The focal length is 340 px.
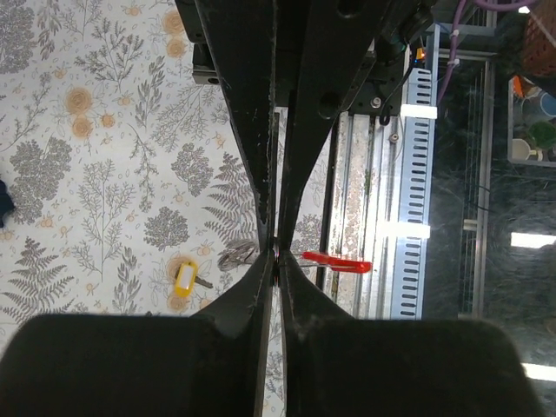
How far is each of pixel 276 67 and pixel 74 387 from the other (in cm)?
10.0

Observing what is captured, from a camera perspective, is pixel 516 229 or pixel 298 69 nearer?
pixel 298 69

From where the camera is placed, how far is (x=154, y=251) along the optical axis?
456mm

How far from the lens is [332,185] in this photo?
461mm

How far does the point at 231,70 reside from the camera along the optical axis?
0.331 feet

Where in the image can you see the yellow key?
[187, 278]

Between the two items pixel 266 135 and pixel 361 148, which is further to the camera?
pixel 361 148

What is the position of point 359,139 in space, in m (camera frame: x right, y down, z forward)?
(0.109, -0.101, 0.464)

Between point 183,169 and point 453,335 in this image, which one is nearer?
point 453,335

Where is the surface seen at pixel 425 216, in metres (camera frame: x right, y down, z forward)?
(0.193, 0.005, 0.449)

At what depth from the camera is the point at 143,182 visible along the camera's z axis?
18.39 inches

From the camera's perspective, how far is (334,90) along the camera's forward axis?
0.349 ft

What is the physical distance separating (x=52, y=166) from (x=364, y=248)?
0.450 m

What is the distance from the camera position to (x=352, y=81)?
0.340 feet

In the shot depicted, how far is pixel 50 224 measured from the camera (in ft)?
1.526

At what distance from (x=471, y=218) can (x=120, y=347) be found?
49.5 centimetres

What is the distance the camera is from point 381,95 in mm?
456

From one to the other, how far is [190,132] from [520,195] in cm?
45.8
